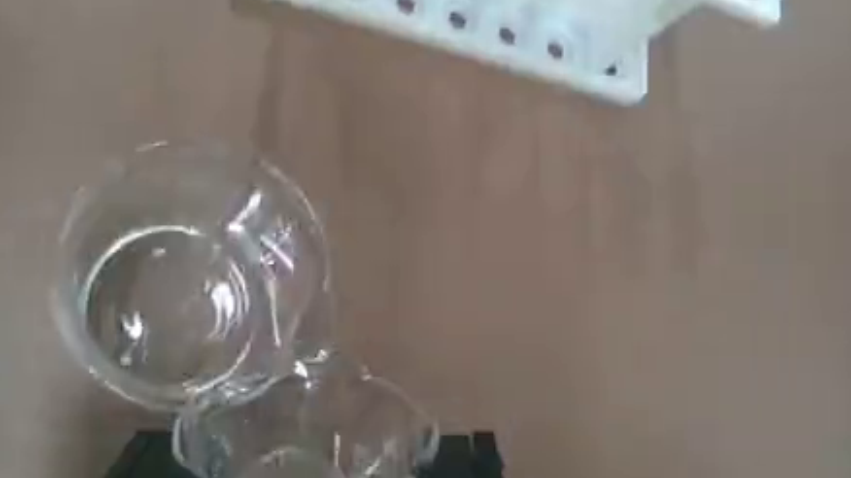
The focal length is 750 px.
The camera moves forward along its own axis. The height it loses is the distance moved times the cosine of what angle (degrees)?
26
